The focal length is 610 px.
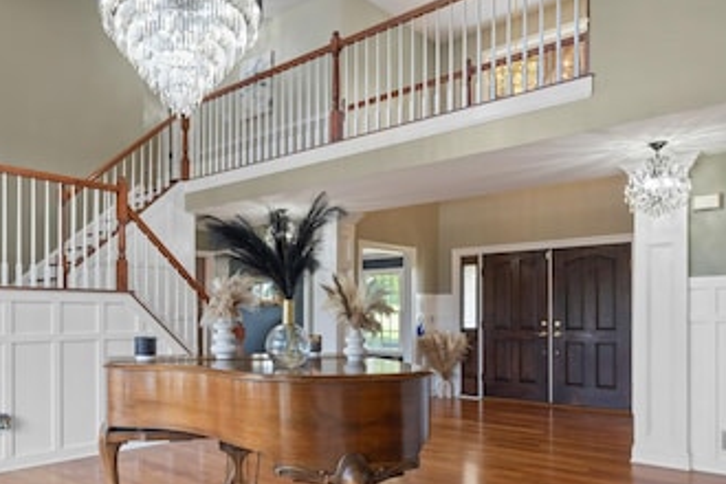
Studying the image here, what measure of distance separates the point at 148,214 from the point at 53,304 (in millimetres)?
2180

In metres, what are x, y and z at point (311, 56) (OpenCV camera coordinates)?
(-0.57, -1.81, 6.41)

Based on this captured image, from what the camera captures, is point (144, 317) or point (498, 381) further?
point (498, 381)

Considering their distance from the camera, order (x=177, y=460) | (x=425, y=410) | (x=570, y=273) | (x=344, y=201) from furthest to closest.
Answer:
(x=570, y=273)
(x=344, y=201)
(x=177, y=460)
(x=425, y=410)

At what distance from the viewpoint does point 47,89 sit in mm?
7023

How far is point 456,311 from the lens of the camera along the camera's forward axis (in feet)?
30.0

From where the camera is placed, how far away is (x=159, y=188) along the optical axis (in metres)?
7.05

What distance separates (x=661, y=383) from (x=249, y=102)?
5407 mm

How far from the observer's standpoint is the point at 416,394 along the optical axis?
8.01 feet

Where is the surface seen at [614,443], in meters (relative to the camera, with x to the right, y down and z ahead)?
(2.27, 1.89, 5.95)

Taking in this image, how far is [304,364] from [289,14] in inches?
278

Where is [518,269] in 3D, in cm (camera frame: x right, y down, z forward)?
(202, 43, 884)

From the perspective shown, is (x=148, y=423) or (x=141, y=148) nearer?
(x=148, y=423)

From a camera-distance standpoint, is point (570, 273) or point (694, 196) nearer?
point (694, 196)

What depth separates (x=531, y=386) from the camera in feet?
28.0

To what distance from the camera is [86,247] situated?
19.1 ft

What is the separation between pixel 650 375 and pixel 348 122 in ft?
12.6

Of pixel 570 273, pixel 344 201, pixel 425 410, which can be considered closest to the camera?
pixel 425 410

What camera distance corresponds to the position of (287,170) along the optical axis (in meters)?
6.27

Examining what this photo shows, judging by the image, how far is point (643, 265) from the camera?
546 cm

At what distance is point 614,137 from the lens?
189 inches

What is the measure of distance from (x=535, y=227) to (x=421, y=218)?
1.50m

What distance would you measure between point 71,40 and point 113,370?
5.94 m
